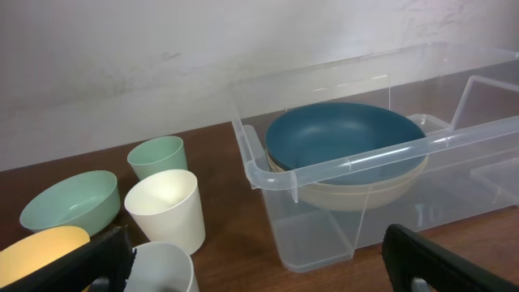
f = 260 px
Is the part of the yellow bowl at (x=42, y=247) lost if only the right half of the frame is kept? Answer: yes
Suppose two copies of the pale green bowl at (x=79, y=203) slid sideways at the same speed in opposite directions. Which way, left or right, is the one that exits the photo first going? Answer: left
